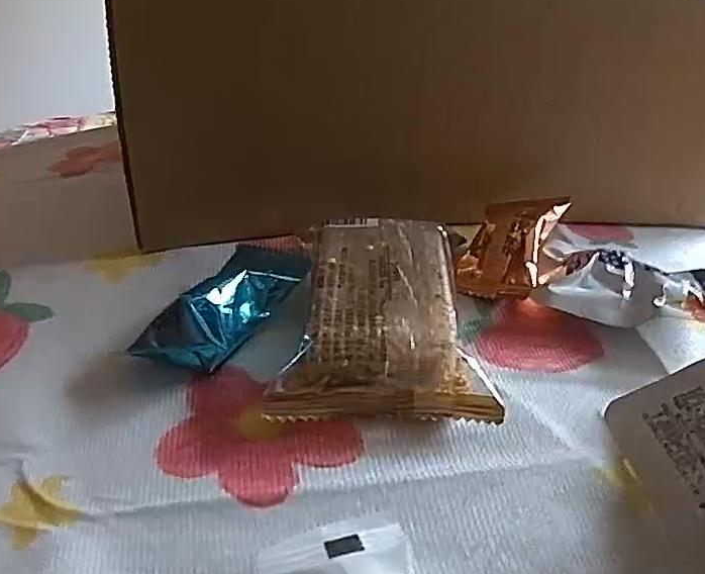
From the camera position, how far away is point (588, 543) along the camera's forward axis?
134 millimetres

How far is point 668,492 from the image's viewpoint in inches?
5.60

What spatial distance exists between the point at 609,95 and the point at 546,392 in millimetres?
143

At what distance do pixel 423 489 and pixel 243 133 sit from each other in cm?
14.8

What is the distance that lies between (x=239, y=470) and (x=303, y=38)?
5.85 inches

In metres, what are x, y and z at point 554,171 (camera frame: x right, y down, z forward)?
(0.087, -0.054, 0.264)

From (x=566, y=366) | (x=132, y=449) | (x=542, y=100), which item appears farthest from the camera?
(x=542, y=100)

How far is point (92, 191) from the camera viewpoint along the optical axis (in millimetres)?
308

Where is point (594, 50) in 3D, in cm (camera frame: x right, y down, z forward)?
(9.4, -10.3, 23.0)

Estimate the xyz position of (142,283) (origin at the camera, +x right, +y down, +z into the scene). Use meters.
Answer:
(-0.080, -0.004, 0.229)

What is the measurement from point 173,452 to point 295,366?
4.0cm

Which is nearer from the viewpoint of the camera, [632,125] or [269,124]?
[269,124]

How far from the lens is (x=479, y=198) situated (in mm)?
265

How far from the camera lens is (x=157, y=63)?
0.674ft

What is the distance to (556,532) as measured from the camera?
0.14m

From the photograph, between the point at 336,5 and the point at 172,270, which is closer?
the point at 336,5

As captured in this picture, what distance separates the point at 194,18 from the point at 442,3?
8.7 cm

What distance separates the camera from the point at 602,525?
139 mm

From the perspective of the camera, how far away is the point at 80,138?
15.30 inches

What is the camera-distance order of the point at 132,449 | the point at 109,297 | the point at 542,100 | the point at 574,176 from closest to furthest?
the point at 132,449 < the point at 109,297 < the point at 542,100 < the point at 574,176

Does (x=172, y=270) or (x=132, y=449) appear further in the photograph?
(x=172, y=270)

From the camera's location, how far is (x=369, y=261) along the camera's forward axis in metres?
0.20

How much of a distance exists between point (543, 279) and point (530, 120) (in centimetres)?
7.5
